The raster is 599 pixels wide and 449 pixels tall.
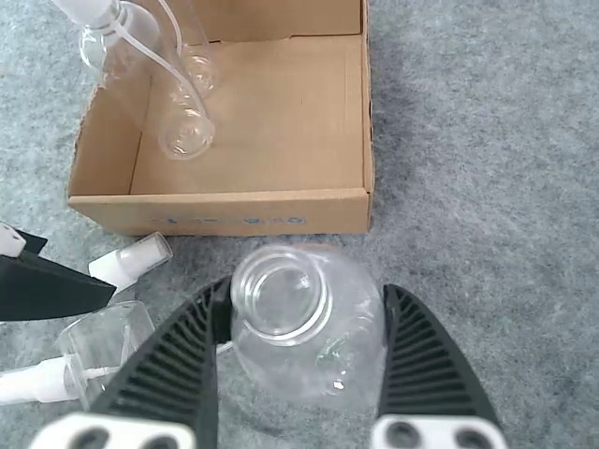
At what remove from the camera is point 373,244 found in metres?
0.312

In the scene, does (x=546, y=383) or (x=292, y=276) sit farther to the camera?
(x=546, y=383)

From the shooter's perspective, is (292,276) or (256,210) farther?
(256,210)

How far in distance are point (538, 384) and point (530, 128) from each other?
7.51 inches

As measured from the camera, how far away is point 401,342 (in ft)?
0.360

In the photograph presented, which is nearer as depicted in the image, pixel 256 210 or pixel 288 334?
pixel 288 334

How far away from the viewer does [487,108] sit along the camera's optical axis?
1.124 ft

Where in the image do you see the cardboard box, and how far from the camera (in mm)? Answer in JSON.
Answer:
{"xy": [226, 209], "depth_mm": 267}

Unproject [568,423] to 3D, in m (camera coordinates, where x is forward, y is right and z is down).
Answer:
(0.257, 0.159, 0.120)

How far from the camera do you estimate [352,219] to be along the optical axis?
0.278 meters

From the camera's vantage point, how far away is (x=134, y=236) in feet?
1.108

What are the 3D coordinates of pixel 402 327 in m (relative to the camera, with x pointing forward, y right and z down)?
(0.117, 0.026, 0.028)

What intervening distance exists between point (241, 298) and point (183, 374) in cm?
3.6

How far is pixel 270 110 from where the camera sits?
0.369m

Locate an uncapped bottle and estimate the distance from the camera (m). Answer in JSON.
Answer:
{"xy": [299, 341], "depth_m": 0.127}

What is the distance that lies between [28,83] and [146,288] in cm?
27.9

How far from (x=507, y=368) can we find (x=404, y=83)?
0.236m

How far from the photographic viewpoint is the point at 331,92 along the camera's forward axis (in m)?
0.367

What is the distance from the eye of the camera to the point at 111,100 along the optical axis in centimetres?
32.8
